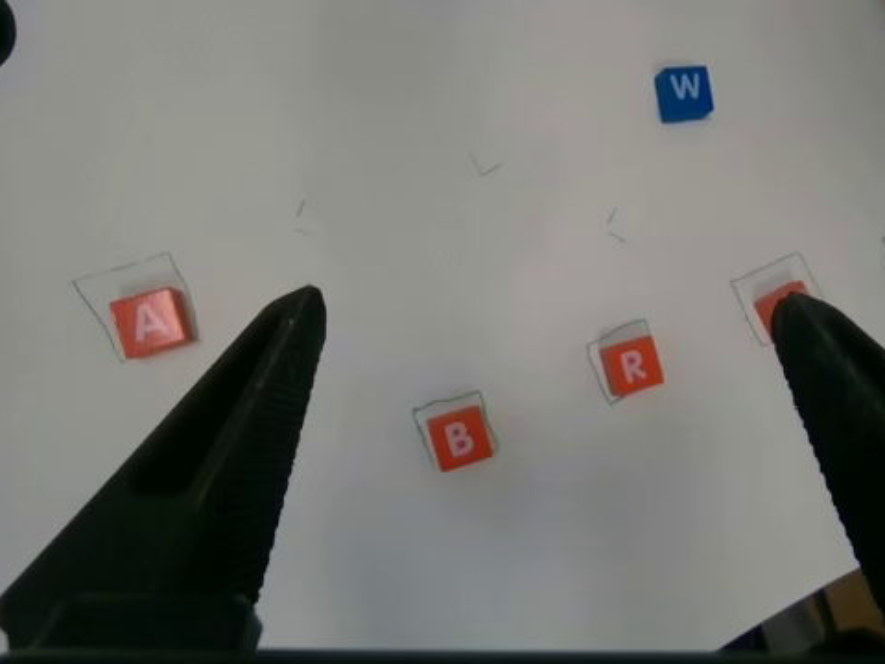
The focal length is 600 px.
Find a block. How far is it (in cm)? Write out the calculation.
Location: (150, 314)
Edges: (145, 294), (160, 351)
Apparent size = √((160 - 145)² + (351 - 294)²) = 59 px
Actual size ≈ 3.0 cm
Distance = focal length × actual size / apparent size = 600 × 3.0 / 59 = 30.5 cm
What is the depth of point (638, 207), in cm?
37.3
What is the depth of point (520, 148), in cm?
36.0
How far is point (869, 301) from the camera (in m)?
0.402
